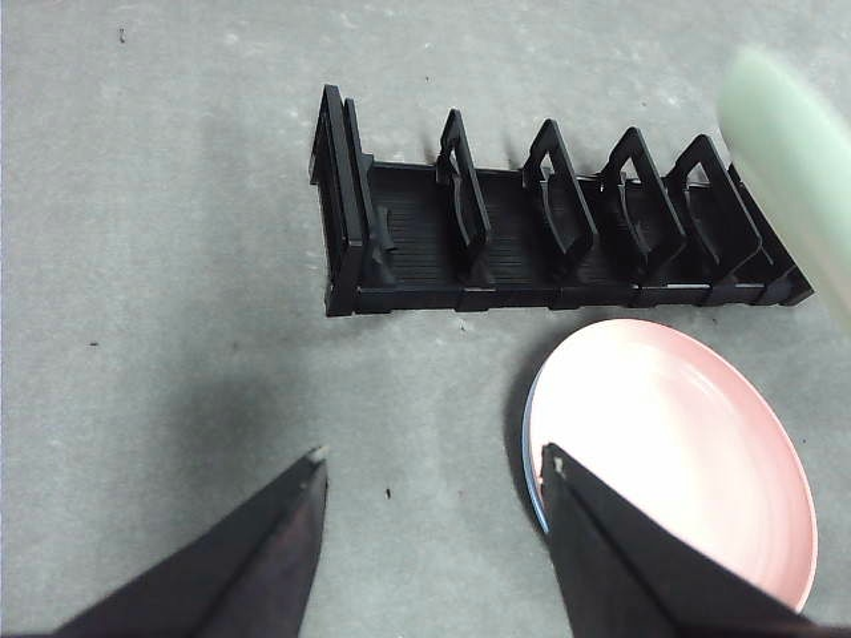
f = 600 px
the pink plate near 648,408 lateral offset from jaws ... Right by 14.5 centimeters.
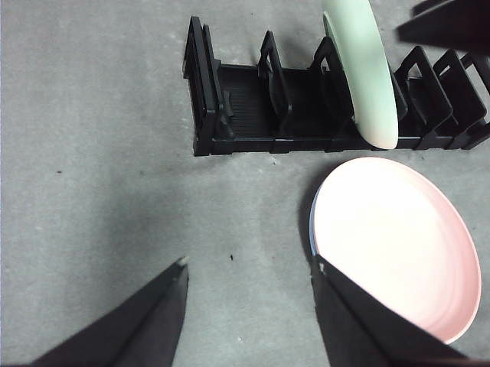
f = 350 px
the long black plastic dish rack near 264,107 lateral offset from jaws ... Right by 1.5 centimeters.
